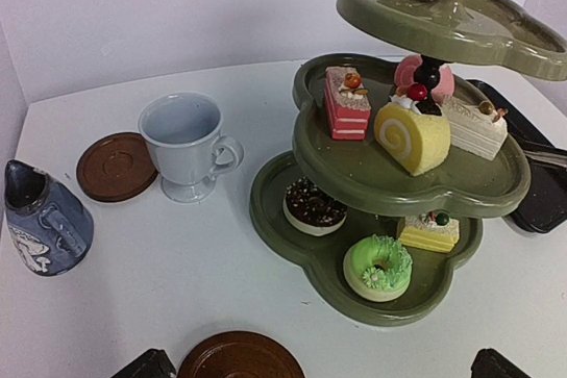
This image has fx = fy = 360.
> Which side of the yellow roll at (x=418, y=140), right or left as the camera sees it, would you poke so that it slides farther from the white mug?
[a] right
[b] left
[b]
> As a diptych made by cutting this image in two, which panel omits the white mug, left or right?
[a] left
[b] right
[b]
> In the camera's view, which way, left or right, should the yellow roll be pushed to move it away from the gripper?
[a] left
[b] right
[b]
